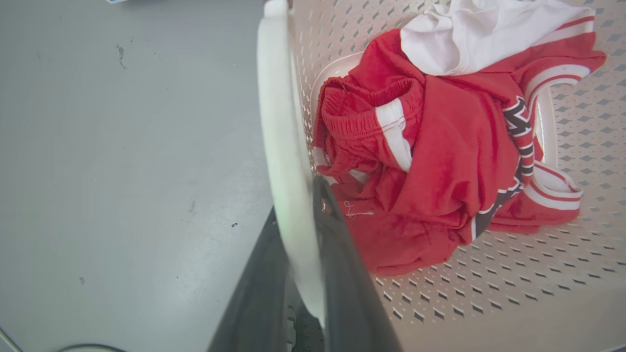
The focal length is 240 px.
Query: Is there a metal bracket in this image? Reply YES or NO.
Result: NO.
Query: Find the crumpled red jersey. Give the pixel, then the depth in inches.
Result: 440,162, 6.4 inches
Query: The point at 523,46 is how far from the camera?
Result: Around 7.9 inches.
